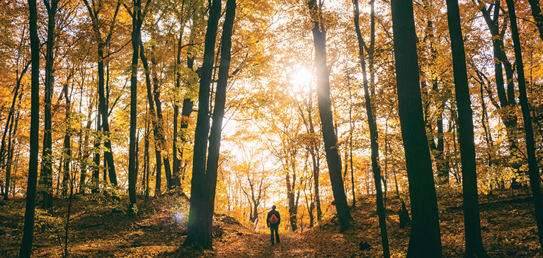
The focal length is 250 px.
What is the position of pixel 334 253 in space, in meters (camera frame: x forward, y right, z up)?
(7.71, 1.92, -3.81)

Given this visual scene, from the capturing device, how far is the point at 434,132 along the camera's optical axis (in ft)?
31.8

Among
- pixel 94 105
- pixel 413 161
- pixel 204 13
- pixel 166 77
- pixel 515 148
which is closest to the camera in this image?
pixel 413 161

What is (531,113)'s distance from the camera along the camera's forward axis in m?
7.34

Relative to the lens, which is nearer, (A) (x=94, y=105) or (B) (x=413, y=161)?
(B) (x=413, y=161)

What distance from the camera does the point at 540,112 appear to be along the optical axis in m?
6.82

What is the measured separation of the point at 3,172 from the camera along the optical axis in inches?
617

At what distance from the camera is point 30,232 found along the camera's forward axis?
5379 mm

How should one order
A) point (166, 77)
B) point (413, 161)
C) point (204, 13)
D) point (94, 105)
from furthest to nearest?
1. point (94, 105)
2. point (166, 77)
3. point (204, 13)
4. point (413, 161)

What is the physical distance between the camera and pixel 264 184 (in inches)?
1024

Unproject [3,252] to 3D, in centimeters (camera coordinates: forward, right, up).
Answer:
(632, -670, -310)

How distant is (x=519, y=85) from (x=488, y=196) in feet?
22.4

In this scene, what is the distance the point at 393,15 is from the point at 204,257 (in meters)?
7.48

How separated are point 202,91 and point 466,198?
7.38 meters

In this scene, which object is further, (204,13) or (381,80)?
(204,13)

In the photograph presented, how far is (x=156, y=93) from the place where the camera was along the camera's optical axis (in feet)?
42.8

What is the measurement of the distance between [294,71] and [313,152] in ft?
17.6

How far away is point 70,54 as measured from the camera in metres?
11.1

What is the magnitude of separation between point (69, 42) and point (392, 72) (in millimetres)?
12399

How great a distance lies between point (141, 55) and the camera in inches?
460

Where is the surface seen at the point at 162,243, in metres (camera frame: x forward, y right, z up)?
(8.42, -3.63, -3.82)

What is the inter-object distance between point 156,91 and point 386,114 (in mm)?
10036

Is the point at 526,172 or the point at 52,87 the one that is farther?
the point at 52,87
